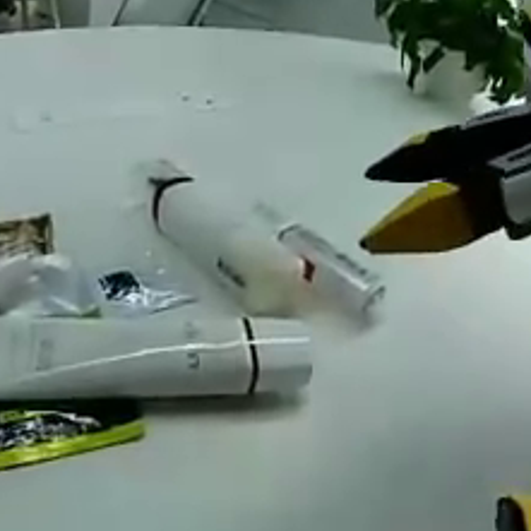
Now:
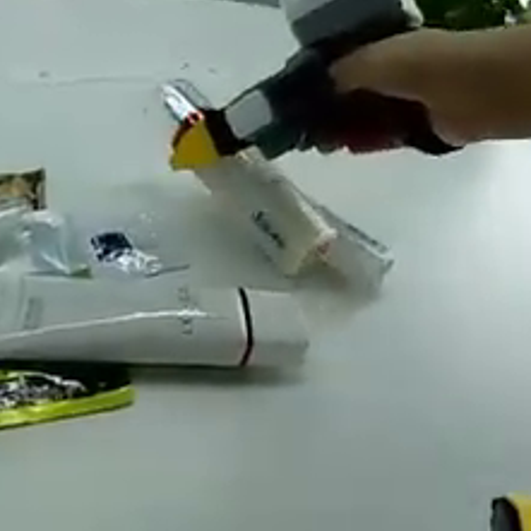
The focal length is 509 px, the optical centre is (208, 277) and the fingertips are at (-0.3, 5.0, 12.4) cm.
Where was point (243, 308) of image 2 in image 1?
[248, 338]
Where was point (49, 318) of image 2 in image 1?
[61, 358]
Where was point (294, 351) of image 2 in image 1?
[299, 378]
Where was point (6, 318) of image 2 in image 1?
[19, 360]
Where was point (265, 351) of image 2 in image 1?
[271, 379]
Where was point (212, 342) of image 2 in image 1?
[218, 373]
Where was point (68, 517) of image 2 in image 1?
out of view
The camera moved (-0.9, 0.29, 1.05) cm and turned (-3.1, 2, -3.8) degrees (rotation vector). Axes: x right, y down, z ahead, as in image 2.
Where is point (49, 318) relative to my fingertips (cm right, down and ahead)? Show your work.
Match in image 1: (61, 358)
Lens distortion: small
Without the rotation = (61, 358) rotated by (3.1, -2, 3.8) degrees = (38, 320)
Shift in x = 38 - 49 = -11 px
Pixels from centre = 38 - 208 = -170 px
Depth = (focal length × move right - pixels from centre × move ahead) / shift = (509 × (-0.9) - (-170) × 1.05) / (-11) = (-458.1 - (-178.5)) / (-11) = -279.6 / (-11) = 25.4 cm
Right of the camera ≈ -8.3 cm
Down from the camera ≈ 2.1 cm
From the fingertips = (right, down, depth) - fingertips = (-8.3, 2.1, 25.4) - (-0.3, 5.0, 12.4) = (-8.0, -2.9, 13.0) cm
Between the fingers? no
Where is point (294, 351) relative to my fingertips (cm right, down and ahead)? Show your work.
Match in image 1: (299, 378)
Lens distortion: small
Without the rotation = (299, 378) rotated by (3.1, -2, 3.8) degrees = (274, 354)
Shift in x = 274 - 294 = -20 px
Pixels from centre = 274 - 208 = 66 px
Depth = (focal length × move right - pixels from centre × move ahead) / shift = (509 × (-0.9) - 66 × 1.05) / (-20) = (-458.1 - 69.3) / (-20) = -527.4 / (-20) = 26.4 cm
Right of the camera = (x - centre x) × depth / focal length = (294 - 208) × 26.4 / 509 = 4.5 cm
Down from the camera = (y - centre y) × depth / focal length = (351 - 277) × 26.4 / 509 = 3.8 cm
From the fingertips = (right, down, depth) - fingertips = (4.5, 3.8, 26.4) - (-0.3, 5.0, 12.4) = (4.8, -1.2, 14.0) cm
Between the fingers? no
